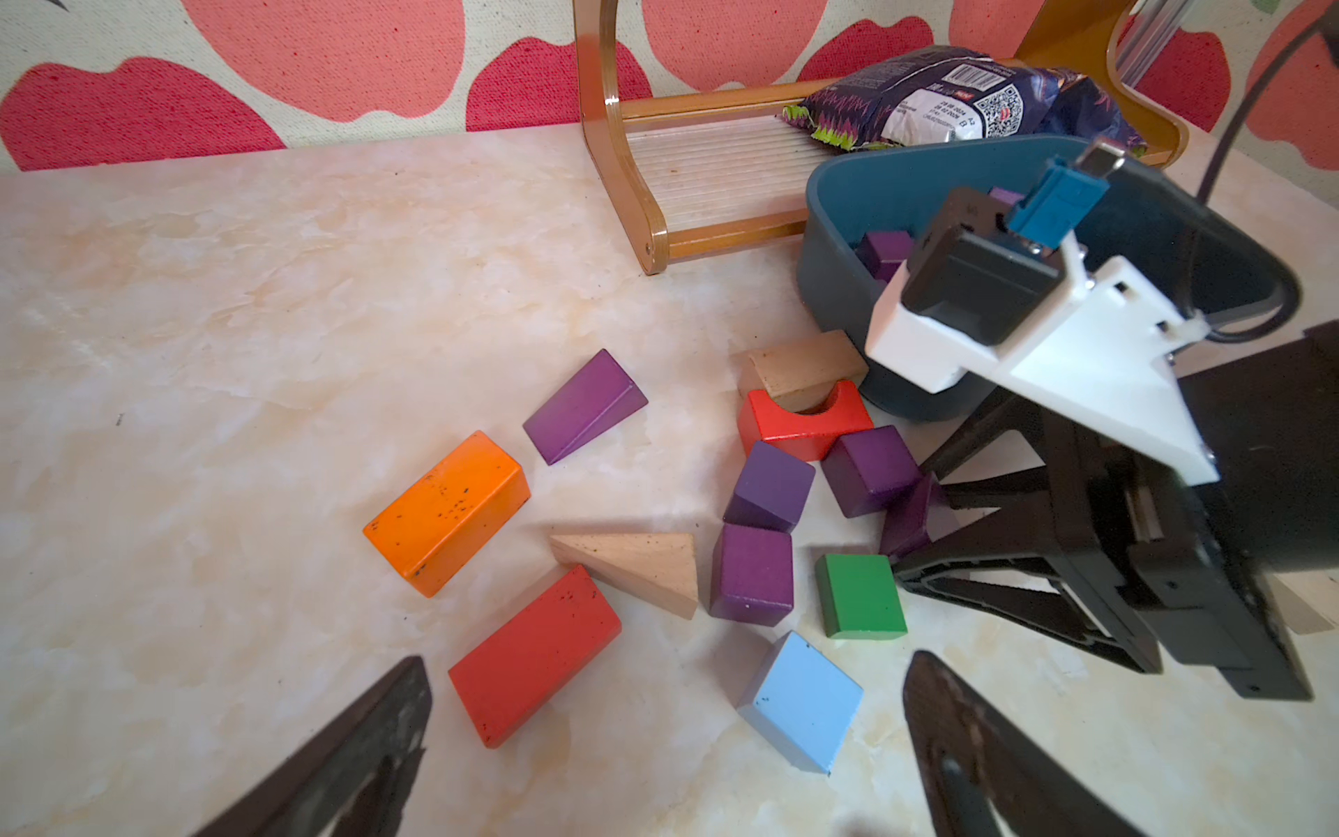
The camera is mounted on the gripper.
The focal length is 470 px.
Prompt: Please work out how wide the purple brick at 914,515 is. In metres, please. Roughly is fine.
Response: 0.03 metres

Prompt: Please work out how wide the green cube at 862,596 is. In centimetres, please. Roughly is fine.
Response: 3 centimetres

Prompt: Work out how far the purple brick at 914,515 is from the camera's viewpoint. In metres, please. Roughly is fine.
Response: 0.20 metres

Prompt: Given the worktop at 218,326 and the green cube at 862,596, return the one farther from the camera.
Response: the worktop

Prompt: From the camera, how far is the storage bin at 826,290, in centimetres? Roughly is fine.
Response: 27 centimetres

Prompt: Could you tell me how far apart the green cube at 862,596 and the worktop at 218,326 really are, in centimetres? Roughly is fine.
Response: 37 centimetres

